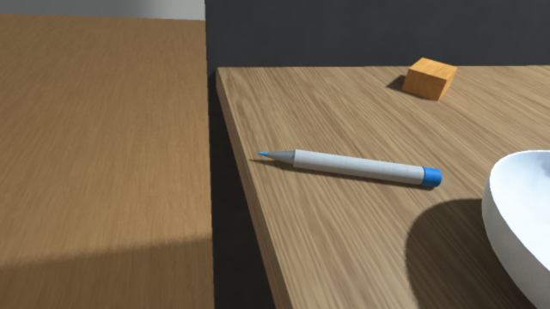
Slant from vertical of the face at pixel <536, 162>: 10 degrees
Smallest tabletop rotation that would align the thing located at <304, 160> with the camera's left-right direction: 6 degrees
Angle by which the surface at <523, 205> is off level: 40 degrees
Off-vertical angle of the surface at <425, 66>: 90 degrees
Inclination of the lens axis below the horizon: 36 degrees
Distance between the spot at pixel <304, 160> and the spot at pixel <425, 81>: 0.231 m
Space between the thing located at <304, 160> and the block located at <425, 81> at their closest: 0.169 m
